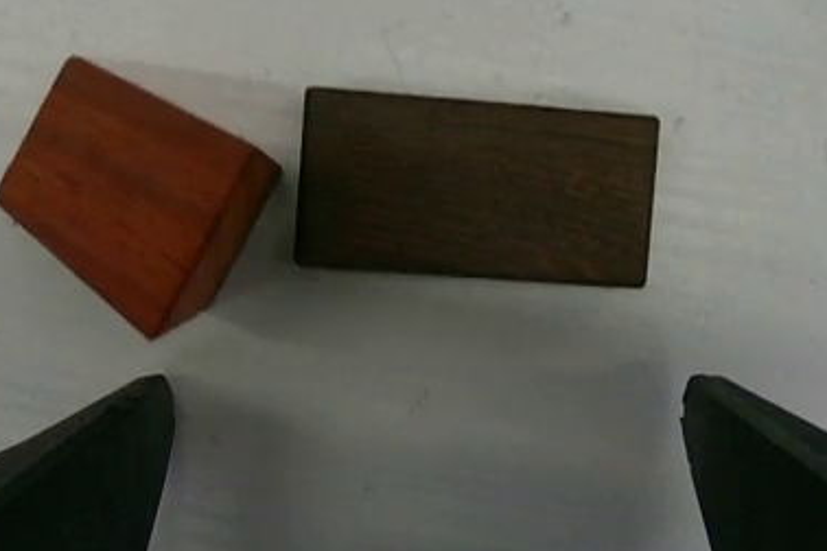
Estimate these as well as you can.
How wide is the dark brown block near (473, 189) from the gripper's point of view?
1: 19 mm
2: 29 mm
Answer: 2
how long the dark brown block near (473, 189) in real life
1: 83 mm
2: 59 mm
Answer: 2
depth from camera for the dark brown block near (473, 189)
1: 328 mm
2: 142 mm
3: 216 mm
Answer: 2
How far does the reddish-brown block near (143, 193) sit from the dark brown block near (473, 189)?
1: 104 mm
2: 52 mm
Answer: 2
